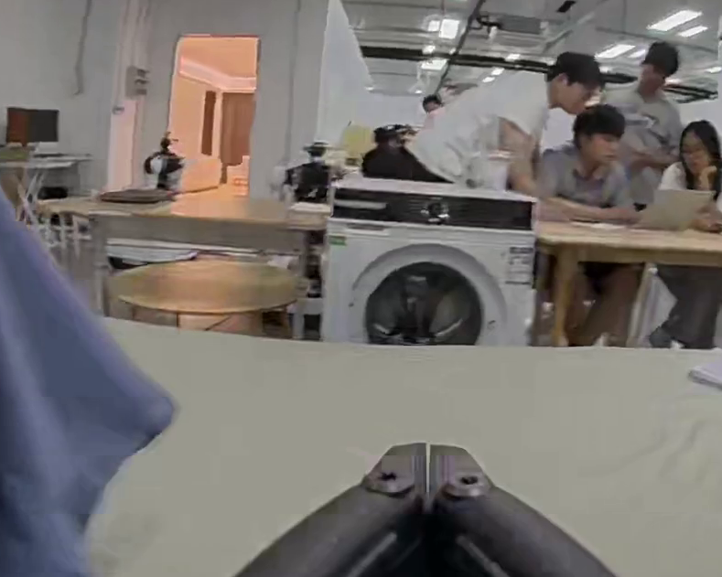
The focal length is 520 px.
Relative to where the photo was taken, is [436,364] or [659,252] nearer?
[436,364]

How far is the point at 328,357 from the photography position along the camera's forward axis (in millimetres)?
942

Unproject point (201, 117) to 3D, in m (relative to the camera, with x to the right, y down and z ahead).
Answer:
(-2.143, -2.189, 6.433)

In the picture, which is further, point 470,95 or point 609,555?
point 470,95

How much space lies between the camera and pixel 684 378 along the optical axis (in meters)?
0.821

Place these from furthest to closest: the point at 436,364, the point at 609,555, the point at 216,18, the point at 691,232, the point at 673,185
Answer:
the point at 216,18, the point at 673,185, the point at 691,232, the point at 436,364, the point at 609,555

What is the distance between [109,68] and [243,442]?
6099 millimetres

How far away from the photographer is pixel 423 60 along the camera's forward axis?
806.3 cm

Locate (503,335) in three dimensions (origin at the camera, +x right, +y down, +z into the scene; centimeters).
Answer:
(41.3, 14.2, 147.9)

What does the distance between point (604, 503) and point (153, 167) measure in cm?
354.9

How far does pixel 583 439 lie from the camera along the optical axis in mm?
641

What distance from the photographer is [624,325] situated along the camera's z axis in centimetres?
216.9

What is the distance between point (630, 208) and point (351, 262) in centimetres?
138.6

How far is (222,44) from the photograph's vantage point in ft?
20.101

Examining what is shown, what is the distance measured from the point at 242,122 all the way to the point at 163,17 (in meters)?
1.781

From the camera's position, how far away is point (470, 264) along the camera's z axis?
1.420 meters

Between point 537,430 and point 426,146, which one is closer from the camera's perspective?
point 537,430

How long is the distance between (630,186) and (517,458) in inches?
83.45

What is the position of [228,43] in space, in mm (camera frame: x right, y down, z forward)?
(-1791, -3099, 6107)

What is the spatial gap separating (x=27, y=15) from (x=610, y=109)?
19.239ft

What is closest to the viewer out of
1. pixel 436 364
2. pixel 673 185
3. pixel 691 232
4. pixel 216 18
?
pixel 436 364

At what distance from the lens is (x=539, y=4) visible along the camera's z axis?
7.797 metres

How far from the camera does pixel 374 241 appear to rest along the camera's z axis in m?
1.419
